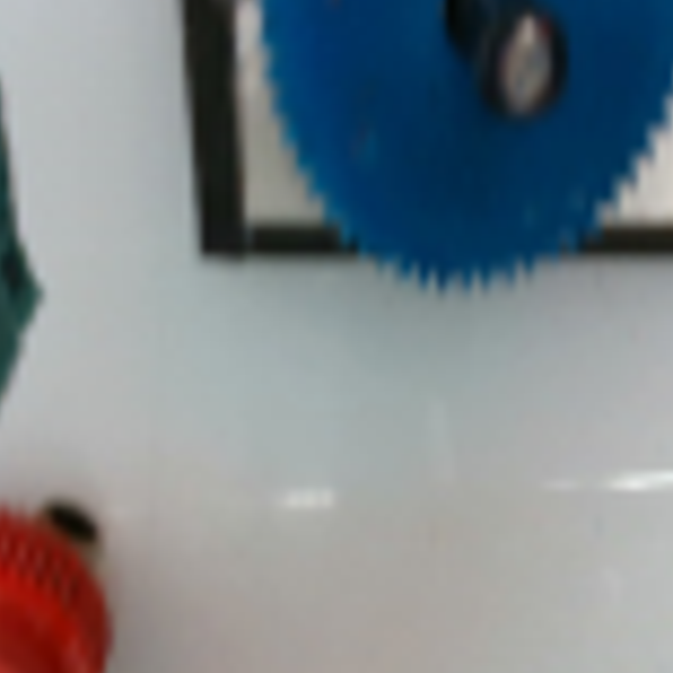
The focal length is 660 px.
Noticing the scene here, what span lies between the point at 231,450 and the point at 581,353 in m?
0.205

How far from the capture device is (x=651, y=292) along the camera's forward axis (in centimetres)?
34.2

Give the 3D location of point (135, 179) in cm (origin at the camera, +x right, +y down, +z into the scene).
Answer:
(-10.4, -8.1, 32.7)

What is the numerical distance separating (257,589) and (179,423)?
12.6 centimetres

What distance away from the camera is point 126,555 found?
404 millimetres

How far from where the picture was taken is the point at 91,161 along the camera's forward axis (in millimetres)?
326

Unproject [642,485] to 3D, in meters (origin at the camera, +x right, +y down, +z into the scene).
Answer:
(0.190, 0.092, 0.383)

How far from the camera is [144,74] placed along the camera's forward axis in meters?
0.308

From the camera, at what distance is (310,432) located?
36.9 centimetres

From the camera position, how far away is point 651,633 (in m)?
0.418

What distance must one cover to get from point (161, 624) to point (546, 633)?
0.263 metres

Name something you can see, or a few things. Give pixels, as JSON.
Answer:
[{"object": "red gear", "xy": [21, 607]}, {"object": "blue gear", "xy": [476, 100]}]

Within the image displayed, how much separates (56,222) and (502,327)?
0.818ft

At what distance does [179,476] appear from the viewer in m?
0.382

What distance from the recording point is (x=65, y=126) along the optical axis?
1.054 feet
